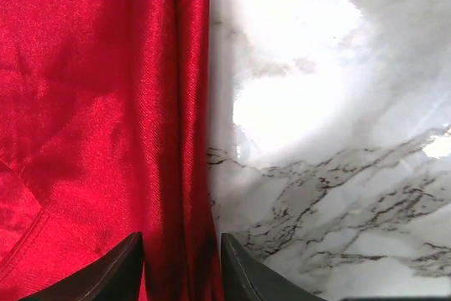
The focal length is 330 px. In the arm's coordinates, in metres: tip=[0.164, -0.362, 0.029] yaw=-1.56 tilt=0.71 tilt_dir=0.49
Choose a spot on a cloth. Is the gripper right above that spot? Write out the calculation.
Cloth: pixel (65, 102)
Spot straight below the gripper: (181, 242)
Offset right in the image ≈ -0.067 m
Offset up in the image ≈ 0.063 m
Image right, in the arm's axes = (cos(yaw), sin(yaw)) = (cos(-1.56), sin(-1.56)) = (0.011, -1.000)
Image up, in the arm's axes = (-sin(yaw), cos(yaw)) = (1.000, 0.011)
Move = offset right × image right + offset up × image up = -0.067 × (0.011, -1.000) + 0.063 × (1.000, 0.011) = (0.062, 0.068) m
New position = tip + move = (0.164, -0.362) + (0.062, 0.068) = (0.226, -0.294) m
Distance to move = √(0.062² + 0.068²) = 0.092 m
Lined up (within 0.02 m)? 0.092 ≥ 0.02, so no
